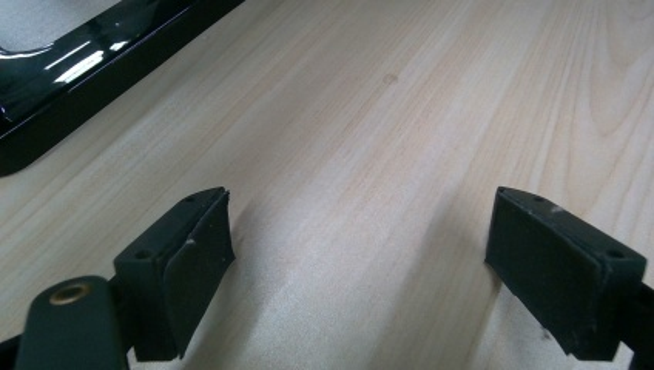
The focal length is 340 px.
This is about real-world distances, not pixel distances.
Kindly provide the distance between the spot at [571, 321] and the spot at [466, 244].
4.2 cm
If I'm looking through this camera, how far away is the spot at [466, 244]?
10.5 cm
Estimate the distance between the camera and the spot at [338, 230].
10.7 cm
